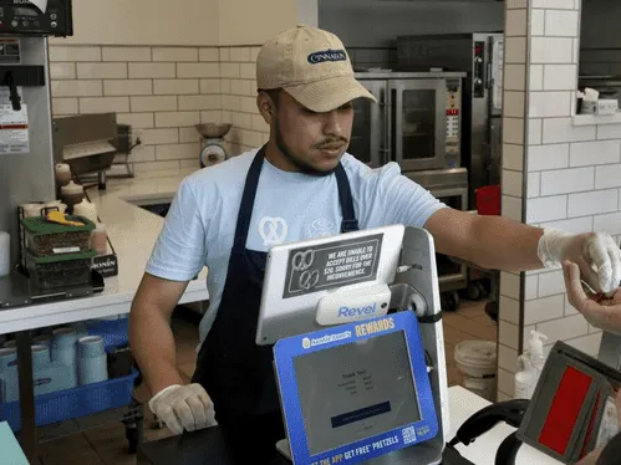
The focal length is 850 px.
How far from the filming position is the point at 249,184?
2.01 metres

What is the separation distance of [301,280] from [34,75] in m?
2.20

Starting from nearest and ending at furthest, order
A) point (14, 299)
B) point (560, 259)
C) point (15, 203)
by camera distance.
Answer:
1. point (560, 259)
2. point (14, 299)
3. point (15, 203)

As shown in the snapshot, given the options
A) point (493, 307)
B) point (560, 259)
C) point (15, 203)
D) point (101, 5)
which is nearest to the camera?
point (560, 259)

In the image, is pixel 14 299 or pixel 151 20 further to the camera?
pixel 151 20

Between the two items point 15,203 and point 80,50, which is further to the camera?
point 80,50

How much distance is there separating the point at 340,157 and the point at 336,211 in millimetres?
145

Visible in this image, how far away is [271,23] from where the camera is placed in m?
5.17

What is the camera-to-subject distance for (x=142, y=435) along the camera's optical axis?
375cm

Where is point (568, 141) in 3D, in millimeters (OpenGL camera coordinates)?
(1112, 395, -3654)

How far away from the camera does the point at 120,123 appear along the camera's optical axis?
18.5ft

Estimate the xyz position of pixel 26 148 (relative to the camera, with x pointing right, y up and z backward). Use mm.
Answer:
(-1079, 320, -3285)

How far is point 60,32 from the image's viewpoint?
3.11 m

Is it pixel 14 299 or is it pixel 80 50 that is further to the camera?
pixel 80 50

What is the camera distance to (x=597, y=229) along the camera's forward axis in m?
3.89

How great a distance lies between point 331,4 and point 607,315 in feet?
17.7

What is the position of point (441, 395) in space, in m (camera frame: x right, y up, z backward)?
(0.23, -0.28, -1.47)

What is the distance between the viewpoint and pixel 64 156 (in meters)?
4.84

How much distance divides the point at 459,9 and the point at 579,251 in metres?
5.70

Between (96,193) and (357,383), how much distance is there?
12.9 feet

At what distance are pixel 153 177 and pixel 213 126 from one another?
511 millimetres

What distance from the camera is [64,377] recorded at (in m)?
3.22

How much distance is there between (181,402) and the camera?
1611 mm
